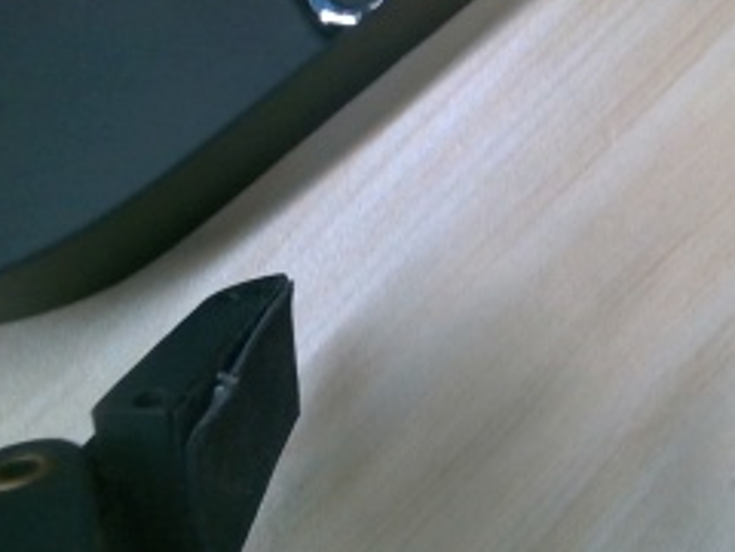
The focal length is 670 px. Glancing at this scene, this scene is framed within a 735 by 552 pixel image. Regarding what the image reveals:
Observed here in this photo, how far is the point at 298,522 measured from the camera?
129 millimetres

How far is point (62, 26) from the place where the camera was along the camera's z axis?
0.145 m

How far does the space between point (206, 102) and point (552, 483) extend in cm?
10.3

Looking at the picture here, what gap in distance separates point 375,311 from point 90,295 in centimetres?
5.5

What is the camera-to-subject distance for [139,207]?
0.113 metres

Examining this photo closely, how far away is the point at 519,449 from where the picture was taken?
128mm

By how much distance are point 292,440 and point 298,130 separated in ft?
0.196

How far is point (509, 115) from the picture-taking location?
0.456ft

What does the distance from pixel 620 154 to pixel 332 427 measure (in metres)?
0.082

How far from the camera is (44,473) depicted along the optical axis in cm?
6.6

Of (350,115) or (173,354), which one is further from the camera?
(350,115)

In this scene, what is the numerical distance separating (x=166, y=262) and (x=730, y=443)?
11.9 centimetres

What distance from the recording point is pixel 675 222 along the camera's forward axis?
0.134 meters

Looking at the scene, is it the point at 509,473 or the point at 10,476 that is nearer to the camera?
the point at 10,476

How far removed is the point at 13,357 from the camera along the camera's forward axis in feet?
0.445

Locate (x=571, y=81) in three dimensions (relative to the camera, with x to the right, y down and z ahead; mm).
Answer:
(44, -42, 140)

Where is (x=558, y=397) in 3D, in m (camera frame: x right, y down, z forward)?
(0.038, 0.024, 0.130)

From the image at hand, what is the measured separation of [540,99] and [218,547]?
0.108m

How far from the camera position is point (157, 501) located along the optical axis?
0.069m

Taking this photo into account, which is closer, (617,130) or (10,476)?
(10,476)

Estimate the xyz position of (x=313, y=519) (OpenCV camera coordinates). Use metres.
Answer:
(-0.010, 0.046, 0.128)
